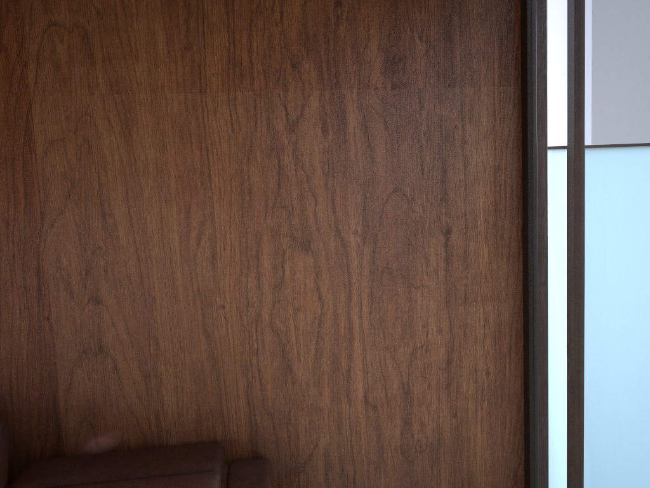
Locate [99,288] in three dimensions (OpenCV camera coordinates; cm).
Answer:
(-79, 14, 190)

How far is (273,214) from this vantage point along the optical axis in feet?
6.42

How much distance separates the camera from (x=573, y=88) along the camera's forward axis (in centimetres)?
173

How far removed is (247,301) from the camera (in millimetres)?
1972

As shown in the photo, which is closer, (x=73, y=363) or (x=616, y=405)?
(x=616, y=405)

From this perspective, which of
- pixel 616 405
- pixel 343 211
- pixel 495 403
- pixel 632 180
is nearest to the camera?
pixel 632 180

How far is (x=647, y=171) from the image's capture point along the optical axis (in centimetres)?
143

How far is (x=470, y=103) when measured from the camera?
2.01 m

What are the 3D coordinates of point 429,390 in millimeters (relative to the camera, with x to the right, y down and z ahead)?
(354, 533, 2095)

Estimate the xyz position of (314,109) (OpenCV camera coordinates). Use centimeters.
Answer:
(-7, -47, 194)

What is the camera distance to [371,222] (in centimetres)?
201

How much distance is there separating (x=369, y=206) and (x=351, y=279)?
10.6 inches

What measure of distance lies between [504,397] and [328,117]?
123cm

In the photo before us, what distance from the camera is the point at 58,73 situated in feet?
5.97

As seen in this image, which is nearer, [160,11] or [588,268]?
[588,268]

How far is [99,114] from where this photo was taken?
1847mm

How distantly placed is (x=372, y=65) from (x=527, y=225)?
2.62 ft

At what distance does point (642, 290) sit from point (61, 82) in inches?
72.5

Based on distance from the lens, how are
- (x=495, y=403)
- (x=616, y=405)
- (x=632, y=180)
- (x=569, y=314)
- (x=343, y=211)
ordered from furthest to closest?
(x=495, y=403) > (x=343, y=211) > (x=569, y=314) > (x=616, y=405) > (x=632, y=180)

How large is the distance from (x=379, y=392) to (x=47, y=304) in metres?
1.19

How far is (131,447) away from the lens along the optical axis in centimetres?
197

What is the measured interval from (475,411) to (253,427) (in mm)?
832

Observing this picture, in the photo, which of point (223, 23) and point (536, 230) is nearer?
point (223, 23)
